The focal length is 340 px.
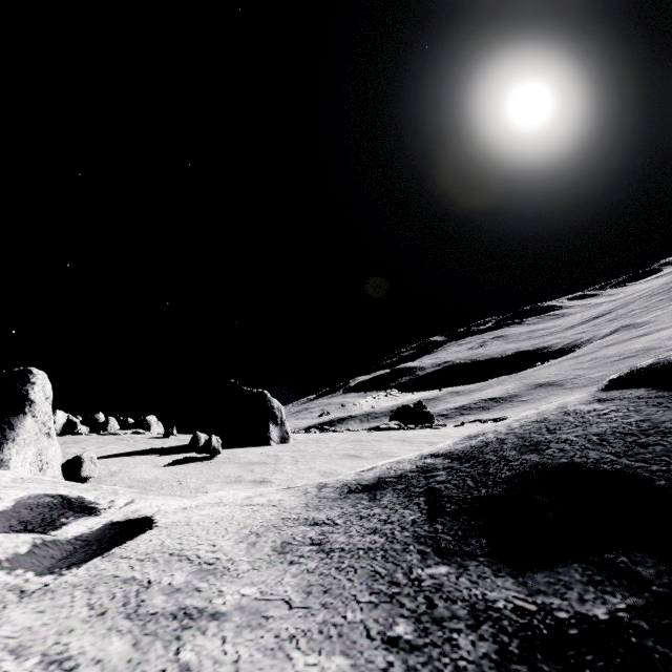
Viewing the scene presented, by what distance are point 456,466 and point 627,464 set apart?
1.19 meters

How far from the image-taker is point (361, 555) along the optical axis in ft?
7.13

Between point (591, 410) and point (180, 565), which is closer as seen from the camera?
point (180, 565)

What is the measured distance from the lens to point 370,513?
105 inches

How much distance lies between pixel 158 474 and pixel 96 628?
6.99 metres

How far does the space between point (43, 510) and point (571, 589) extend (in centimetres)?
408

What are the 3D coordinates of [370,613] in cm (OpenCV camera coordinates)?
(18, 143, 173)

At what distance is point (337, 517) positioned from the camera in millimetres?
2723

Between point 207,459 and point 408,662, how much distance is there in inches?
365

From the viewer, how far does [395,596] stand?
5.97 ft

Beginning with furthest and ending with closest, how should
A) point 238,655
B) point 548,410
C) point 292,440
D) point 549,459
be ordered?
1. point 292,440
2. point 548,410
3. point 549,459
4. point 238,655

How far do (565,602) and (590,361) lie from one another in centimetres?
8269

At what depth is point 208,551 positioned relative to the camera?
230 centimetres

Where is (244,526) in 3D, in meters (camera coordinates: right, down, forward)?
(-0.72, 1.50, 2.65)

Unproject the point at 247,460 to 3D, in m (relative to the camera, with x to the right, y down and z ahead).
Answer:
(-2.47, 3.46, 9.34)

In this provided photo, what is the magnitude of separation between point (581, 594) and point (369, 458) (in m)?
7.34

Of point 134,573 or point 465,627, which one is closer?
point 465,627

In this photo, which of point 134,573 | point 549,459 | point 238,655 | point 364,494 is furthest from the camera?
point 364,494

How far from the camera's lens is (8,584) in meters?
1.84

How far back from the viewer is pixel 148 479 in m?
7.21

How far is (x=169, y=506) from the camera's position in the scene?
10.5 feet

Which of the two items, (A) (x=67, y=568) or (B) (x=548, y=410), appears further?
(B) (x=548, y=410)

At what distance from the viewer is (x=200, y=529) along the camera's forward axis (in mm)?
2613
